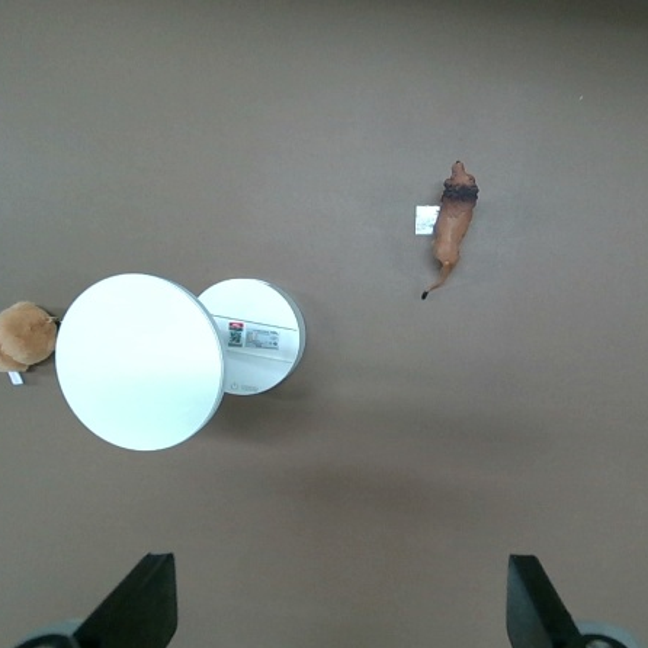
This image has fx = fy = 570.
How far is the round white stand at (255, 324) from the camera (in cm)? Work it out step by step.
Physical span ≈ 11.0 cm
Opposite edges: (243, 280), (273, 386)
Span in pixels = √((273 - 243)² + (386 - 280)²) = 110 px
Depth = focal length · physical span / span in pixels = 570 · 11.0 / 110 = 57.0 cm
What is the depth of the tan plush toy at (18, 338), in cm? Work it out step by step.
Physical span ≈ 6.0 cm
Opposite edges: (4, 309), (32, 364)
Span in pixels = √((32 - 4)² + (364 - 309)²) = 62 px
Depth = focal length · physical span / span in pixels = 570 · 6.0 / 62 = 55.2 cm
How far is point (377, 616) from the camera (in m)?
0.627
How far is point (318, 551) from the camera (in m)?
0.621
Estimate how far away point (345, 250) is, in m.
0.584
